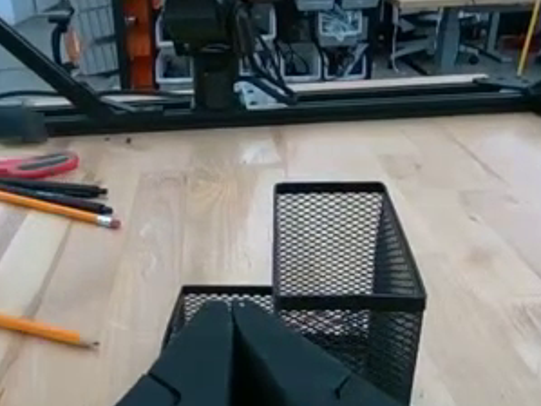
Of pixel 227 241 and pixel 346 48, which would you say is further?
pixel 346 48

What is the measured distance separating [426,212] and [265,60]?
0.33 m

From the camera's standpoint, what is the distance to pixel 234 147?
0.64 metres

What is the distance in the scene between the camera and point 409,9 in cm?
226.0

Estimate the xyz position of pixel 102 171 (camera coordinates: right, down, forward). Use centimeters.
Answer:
(-17.3, -3.3, 57.8)

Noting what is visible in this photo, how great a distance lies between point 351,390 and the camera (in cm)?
7.0

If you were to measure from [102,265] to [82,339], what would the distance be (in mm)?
90

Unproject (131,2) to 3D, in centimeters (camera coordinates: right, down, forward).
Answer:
(-59.6, -85.3, 243.8)

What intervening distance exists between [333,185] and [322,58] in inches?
82.66

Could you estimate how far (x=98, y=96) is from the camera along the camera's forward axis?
68.8 cm

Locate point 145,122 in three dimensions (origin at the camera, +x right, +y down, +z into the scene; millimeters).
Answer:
(-151, -97, 687)

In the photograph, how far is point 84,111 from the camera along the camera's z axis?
68.0 centimetres

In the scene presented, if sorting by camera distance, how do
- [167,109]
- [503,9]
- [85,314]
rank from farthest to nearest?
[503,9] → [167,109] → [85,314]

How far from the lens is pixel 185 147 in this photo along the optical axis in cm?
64.4

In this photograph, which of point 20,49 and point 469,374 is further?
point 20,49

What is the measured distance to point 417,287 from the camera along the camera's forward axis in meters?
0.22

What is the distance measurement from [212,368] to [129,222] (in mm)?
420

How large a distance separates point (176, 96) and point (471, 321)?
490mm

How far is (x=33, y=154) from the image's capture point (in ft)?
2.03

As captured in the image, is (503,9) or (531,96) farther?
(503,9)

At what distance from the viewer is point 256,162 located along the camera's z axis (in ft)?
1.98

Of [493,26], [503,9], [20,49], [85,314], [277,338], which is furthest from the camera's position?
[493,26]

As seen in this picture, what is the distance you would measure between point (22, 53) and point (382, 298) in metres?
0.58
